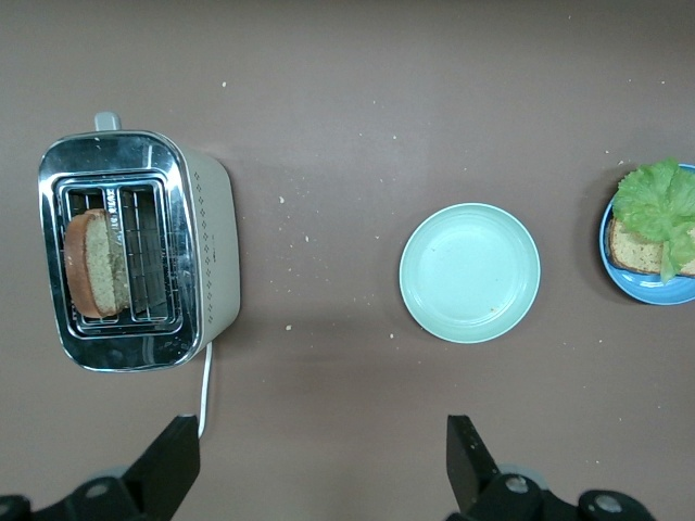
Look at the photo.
From the camera's view, to sweep the toaster away from the gripper, do you sweep to the left? -> yes
If the image were rotated a full 360 degrees, which side would the toaster be on, right or left? -> left
